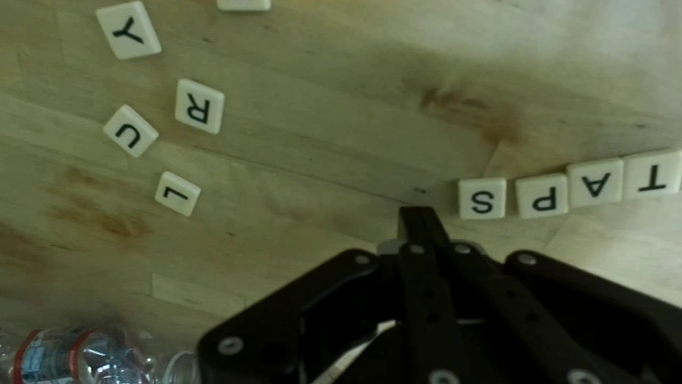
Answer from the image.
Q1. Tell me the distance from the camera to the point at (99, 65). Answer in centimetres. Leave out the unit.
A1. 16.3

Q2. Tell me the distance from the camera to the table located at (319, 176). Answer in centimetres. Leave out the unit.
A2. 17.6

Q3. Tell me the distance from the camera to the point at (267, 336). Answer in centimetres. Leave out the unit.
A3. 8.8

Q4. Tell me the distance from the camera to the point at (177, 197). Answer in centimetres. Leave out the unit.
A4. 19.1

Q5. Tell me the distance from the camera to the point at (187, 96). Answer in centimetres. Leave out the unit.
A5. 16.0

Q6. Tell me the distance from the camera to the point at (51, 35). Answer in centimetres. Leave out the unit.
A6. 15.9

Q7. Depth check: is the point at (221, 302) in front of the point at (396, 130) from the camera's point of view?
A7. Nope.

